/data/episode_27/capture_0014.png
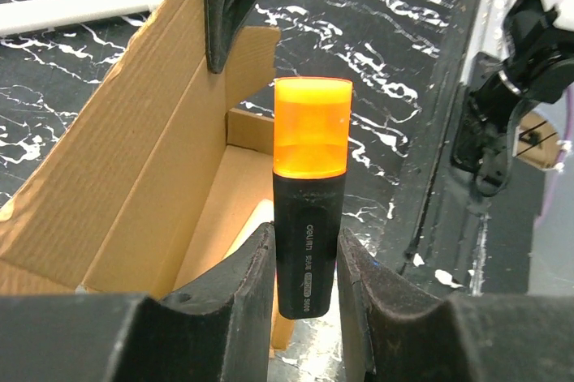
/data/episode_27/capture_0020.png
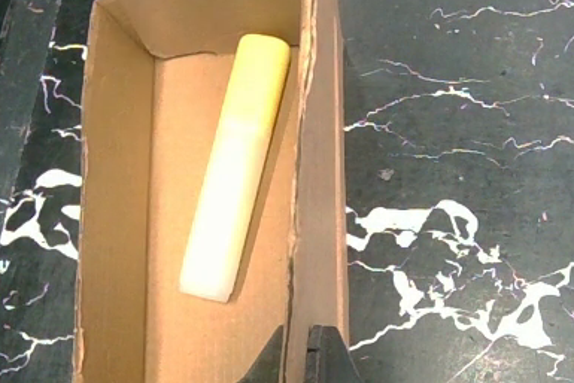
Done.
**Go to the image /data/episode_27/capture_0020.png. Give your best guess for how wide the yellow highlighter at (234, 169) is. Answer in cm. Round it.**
2cm

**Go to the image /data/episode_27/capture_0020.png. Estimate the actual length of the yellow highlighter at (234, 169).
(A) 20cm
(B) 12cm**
B

